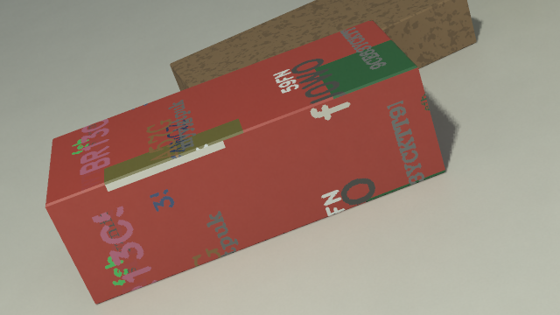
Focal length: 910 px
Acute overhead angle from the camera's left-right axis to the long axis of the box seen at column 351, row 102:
11°
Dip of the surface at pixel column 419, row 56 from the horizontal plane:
90°
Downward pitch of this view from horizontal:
27°
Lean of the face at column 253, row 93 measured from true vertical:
90°
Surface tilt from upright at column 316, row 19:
90°
